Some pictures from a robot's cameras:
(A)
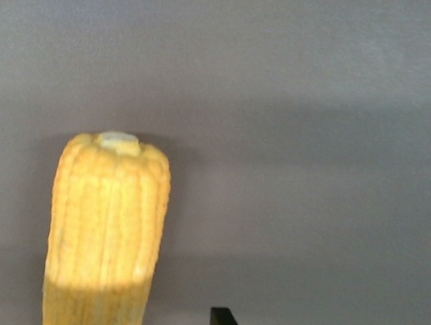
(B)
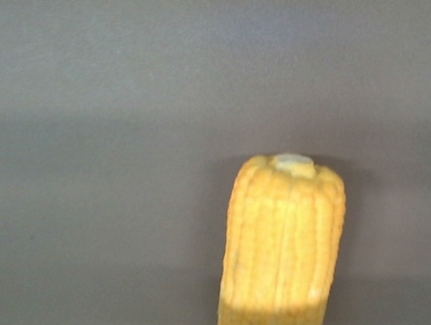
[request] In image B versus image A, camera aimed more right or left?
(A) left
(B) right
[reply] A
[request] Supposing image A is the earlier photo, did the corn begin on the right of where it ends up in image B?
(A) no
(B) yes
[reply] A
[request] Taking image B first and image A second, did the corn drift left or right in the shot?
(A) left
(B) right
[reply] A
